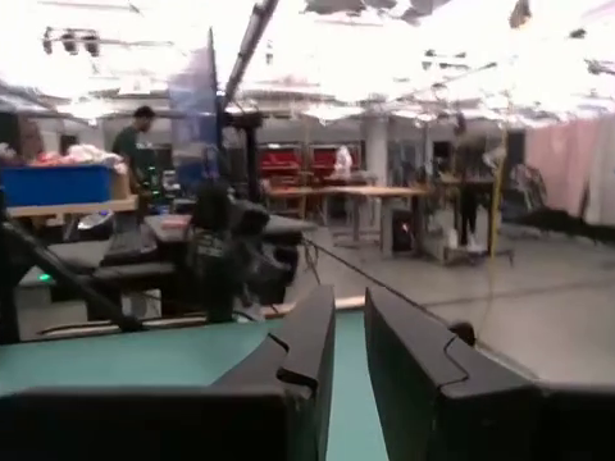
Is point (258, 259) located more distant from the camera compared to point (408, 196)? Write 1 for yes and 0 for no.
0
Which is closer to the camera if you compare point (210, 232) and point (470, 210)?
point (210, 232)
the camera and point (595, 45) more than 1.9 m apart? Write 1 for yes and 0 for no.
1
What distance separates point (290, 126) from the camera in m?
around 4.57 m
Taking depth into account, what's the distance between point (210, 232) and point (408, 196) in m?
around 3.77 m
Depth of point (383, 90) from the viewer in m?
around 4.68 m
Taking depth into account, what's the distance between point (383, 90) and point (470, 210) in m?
around 1.67 m
